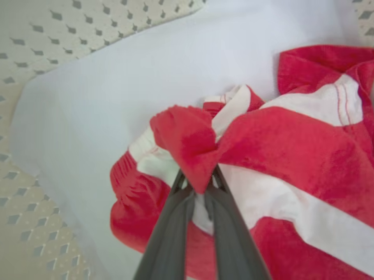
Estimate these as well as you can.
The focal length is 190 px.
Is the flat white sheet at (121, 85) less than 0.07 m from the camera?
No.
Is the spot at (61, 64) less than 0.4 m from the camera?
Yes.
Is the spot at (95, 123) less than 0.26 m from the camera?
Yes.
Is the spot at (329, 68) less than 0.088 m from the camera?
No.
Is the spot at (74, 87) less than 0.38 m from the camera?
Yes.
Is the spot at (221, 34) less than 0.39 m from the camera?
Yes.
